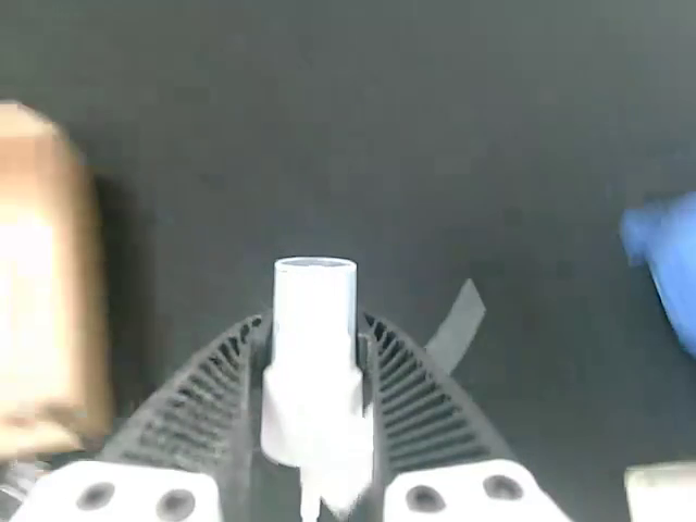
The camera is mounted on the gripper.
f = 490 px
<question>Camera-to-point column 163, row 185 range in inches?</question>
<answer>11.5 inches</answer>
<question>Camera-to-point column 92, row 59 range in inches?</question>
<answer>12.0 inches</answer>
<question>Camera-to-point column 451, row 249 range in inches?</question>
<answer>12.0 inches</answer>
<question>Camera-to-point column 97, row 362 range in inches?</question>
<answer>9.8 inches</answer>
